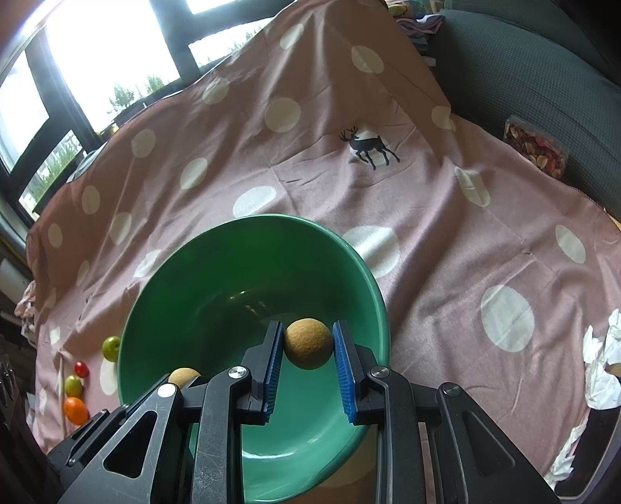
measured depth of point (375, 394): 7.2 cm.
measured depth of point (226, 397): 6.4 cm.
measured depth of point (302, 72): 32.9 cm.
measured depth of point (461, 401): 5.9 cm.
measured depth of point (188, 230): 33.2 cm.
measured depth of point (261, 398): 7.0 cm.
